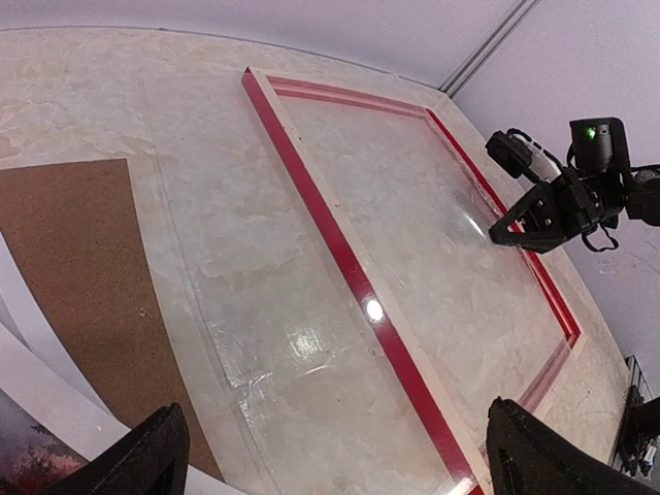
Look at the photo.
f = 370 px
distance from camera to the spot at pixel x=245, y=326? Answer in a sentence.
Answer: The z-distance from the camera to the spot at pixel x=245, y=326 is 20.9 cm.
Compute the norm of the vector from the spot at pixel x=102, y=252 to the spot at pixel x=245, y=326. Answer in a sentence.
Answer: The straight-line distance between the spot at pixel x=102, y=252 and the spot at pixel x=245, y=326 is 9.6 cm.
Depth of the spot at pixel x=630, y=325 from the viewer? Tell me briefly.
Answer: The spot at pixel x=630, y=325 sits 55.6 cm from the camera.
